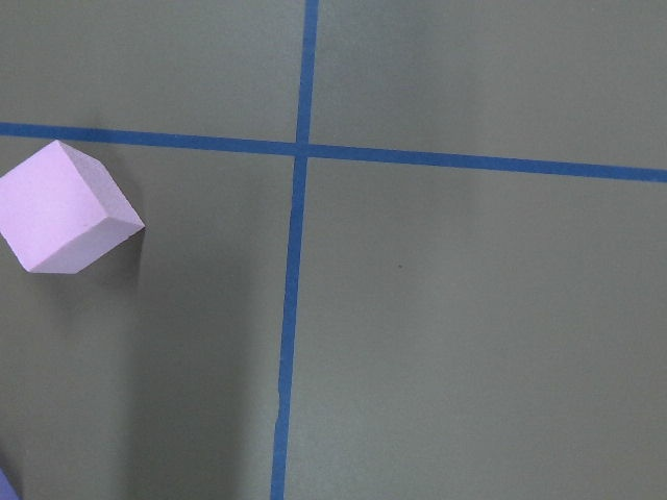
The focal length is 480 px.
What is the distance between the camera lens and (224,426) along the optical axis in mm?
356

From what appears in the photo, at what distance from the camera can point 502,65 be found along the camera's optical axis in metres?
0.373

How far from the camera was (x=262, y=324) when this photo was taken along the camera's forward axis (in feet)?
1.183

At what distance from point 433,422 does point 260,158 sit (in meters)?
0.238

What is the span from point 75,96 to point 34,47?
50 millimetres

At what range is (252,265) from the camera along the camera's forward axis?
36.2 centimetres

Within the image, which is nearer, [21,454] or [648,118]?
[21,454]

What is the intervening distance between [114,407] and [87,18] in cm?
29.6

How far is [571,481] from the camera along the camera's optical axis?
1.187 feet

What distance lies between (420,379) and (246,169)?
207 mm

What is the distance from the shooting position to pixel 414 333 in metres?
0.363

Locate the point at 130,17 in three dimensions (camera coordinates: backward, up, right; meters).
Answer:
(-0.367, 0.177, -0.156)

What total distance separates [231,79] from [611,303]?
33.8 cm

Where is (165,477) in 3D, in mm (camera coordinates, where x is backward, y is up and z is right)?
(-353, -169, -124)

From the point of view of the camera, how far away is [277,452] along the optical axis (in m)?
0.356

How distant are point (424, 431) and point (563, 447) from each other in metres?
0.106

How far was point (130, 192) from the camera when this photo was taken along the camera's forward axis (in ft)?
1.190

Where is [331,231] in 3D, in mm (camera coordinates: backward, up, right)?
(-365, 12, -1)

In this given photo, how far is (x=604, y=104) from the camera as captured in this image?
37.4 centimetres
